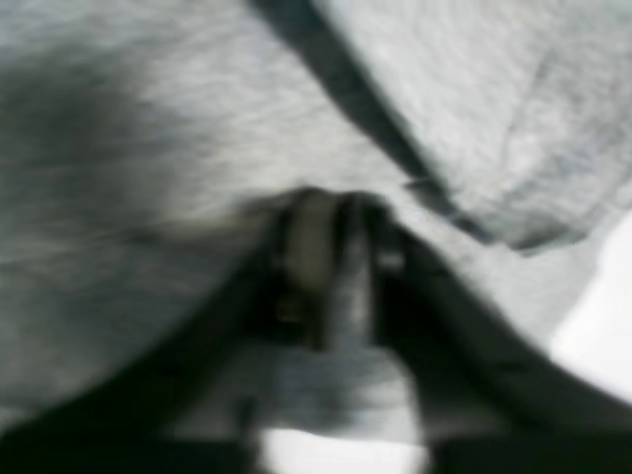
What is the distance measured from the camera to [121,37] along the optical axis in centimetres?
8.6

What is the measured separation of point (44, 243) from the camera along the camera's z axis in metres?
0.096

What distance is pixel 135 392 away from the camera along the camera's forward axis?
0.054 metres

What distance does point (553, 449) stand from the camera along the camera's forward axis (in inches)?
1.44

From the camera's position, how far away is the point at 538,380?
0.053 meters

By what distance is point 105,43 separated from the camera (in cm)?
8.6
